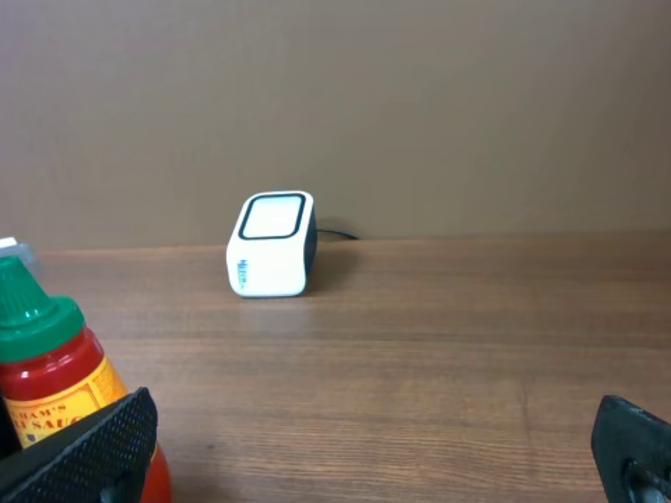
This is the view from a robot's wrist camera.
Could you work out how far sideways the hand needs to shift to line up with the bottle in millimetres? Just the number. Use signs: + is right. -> -148
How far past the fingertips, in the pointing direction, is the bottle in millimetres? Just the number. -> 93
